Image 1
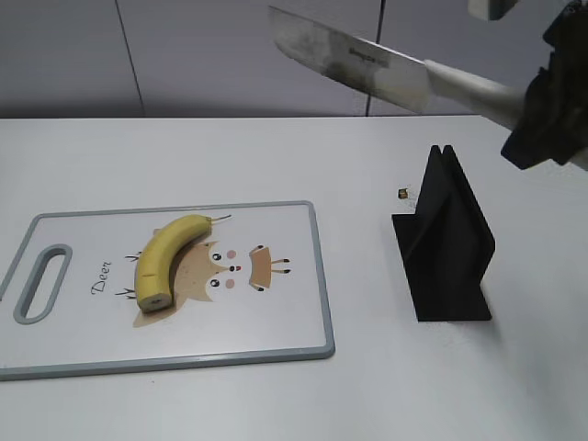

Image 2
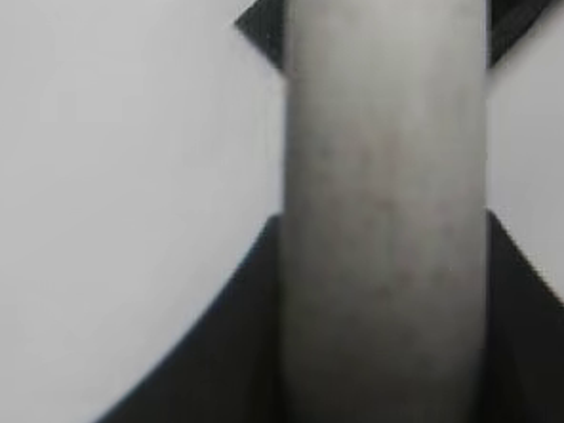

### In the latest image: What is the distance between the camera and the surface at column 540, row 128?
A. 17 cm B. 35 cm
B

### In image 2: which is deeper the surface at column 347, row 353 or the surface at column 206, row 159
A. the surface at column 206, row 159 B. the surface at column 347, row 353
A

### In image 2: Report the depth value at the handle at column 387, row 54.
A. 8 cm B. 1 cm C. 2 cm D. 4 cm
A

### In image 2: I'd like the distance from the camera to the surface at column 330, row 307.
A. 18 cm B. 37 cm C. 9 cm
C

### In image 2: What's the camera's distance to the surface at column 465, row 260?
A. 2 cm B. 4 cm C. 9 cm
C

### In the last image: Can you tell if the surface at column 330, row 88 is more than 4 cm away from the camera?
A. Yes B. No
A

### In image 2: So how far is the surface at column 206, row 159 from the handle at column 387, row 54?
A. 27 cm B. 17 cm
A

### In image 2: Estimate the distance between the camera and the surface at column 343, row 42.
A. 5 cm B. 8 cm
B

